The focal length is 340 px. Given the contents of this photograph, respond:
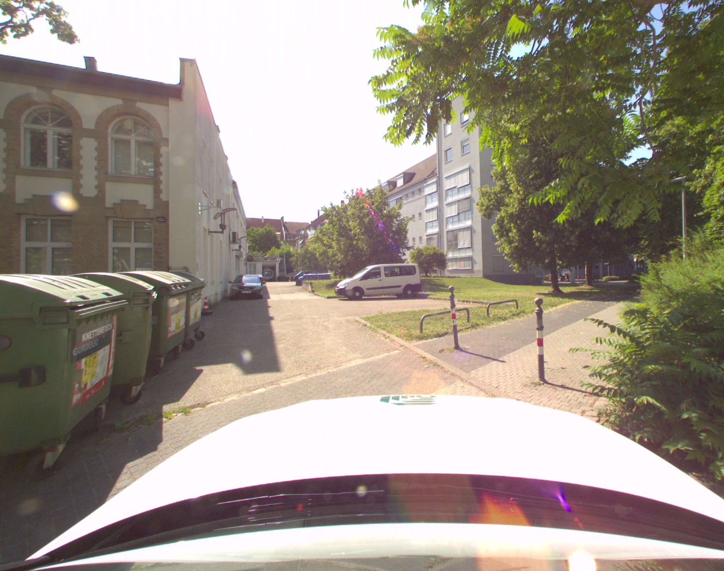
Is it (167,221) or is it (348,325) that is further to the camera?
(167,221)

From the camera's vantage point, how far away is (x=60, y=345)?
9.33ft

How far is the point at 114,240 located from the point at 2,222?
8.43ft

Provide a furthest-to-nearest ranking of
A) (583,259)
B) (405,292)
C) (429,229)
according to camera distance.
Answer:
1. (429,229)
2. (405,292)
3. (583,259)

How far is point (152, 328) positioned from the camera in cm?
446

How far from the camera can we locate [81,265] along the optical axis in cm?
1203

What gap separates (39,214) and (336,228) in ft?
65.3

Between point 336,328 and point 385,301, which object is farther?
point 385,301

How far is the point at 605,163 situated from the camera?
10.8 feet

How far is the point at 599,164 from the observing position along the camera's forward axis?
3.30 metres

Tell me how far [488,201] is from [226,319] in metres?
15.1

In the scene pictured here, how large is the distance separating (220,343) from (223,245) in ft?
50.9

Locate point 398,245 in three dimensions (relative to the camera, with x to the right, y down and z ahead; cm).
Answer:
(299, -311, 2689)

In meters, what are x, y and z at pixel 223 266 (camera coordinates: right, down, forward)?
(-8.01, -1.18, 21.58)

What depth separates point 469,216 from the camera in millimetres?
34845

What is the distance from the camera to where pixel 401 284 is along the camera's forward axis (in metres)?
19.2

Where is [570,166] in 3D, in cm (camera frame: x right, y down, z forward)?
(241, -135, 363)

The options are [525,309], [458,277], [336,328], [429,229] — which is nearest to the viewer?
[336,328]

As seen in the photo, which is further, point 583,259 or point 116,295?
point 583,259

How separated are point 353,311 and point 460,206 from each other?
27768 millimetres

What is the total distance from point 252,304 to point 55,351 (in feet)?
48.8

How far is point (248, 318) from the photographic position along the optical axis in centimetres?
1147

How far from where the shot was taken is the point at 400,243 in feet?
91.4
